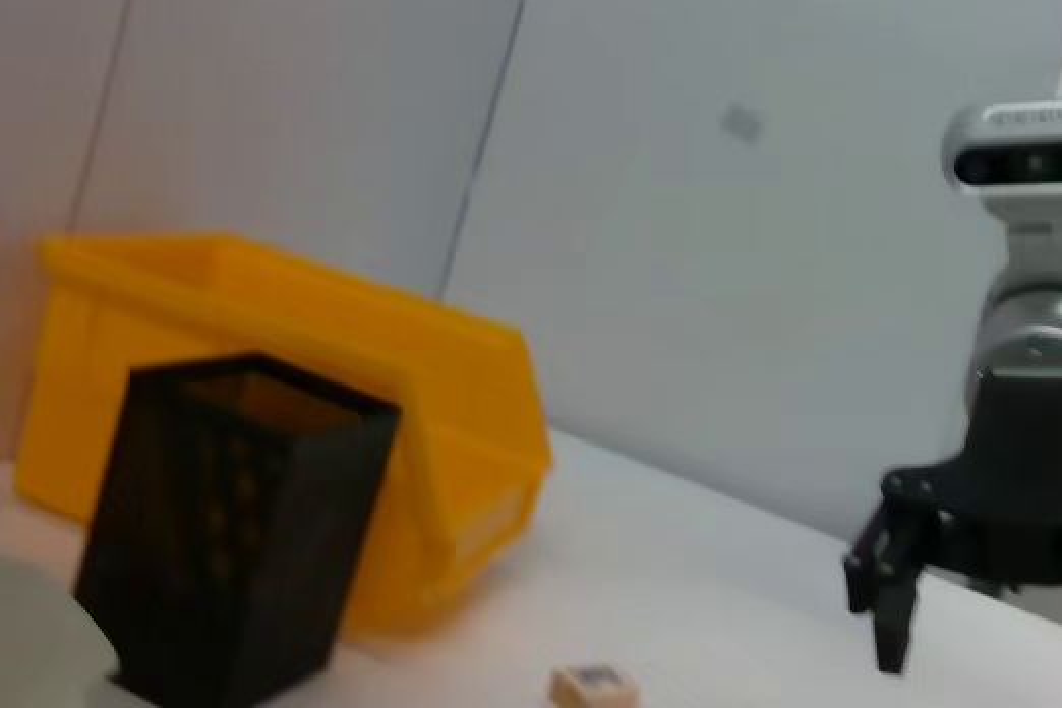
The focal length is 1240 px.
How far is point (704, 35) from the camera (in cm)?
94.8
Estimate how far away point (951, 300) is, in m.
0.914
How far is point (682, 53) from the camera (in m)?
0.952
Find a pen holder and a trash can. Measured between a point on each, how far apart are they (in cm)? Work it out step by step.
Pen holder: pixel (234, 556), depth: about 43.3 cm
Trash can: pixel (308, 383), depth: about 50.8 cm
Offset across the image: about 5.0 cm
Depth offset = 50.8 - 43.3 = 7.5 cm
Straight-line distance = sqrt(offset across the image^2 + depth offset^2) = sqrt(5.0^2 + 7.5^2) = 9.0 cm
